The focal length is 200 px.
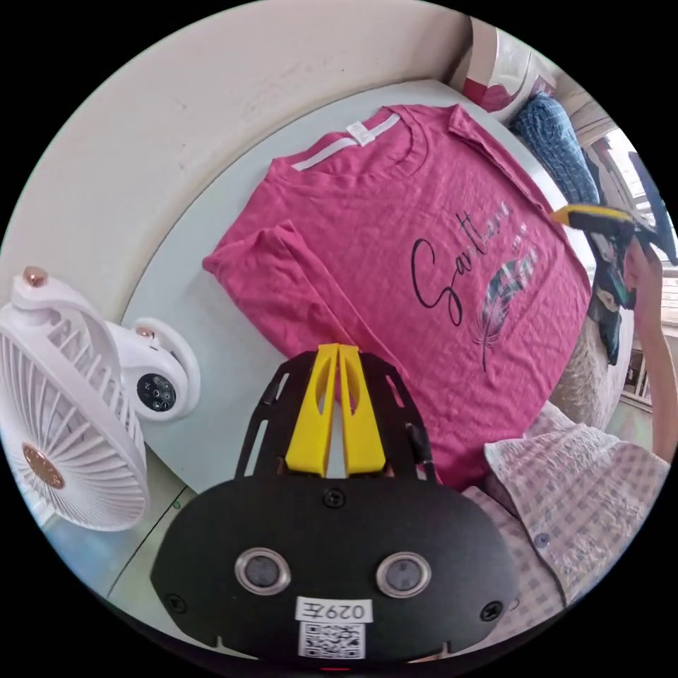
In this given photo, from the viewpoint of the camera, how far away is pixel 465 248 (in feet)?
0.670

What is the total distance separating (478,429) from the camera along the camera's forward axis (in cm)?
24.0

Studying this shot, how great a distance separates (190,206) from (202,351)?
0.195 m

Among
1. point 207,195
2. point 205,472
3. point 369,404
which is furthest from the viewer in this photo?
point 205,472

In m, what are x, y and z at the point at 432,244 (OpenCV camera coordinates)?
(0.107, -0.119, 0.202)

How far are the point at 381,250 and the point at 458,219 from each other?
0.403 ft

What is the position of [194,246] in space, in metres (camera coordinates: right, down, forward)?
(-0.180, -0.122, 0.185)

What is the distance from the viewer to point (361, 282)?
20.4 cm

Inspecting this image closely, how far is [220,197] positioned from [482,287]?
13.77 inches

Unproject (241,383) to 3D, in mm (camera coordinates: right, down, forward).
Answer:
(-121, 45, 218)

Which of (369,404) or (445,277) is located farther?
(445,277)

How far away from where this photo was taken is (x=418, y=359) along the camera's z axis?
0.219 meters

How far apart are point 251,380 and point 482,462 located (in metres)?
0.379

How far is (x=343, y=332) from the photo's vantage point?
0.649 feet

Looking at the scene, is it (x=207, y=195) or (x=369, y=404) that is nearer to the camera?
(x=369, y=404)

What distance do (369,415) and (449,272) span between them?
0.688ft

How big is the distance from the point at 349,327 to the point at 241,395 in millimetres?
154

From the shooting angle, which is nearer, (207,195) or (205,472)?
(207,195)

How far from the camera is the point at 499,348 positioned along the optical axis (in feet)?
0.732

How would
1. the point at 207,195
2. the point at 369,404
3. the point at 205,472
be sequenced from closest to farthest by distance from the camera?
the point at 369,404 < the point at 207,195 < the point at 205,472

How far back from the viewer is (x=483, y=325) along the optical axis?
0.217 metres

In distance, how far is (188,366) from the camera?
195mm

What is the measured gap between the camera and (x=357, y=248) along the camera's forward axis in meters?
0.199
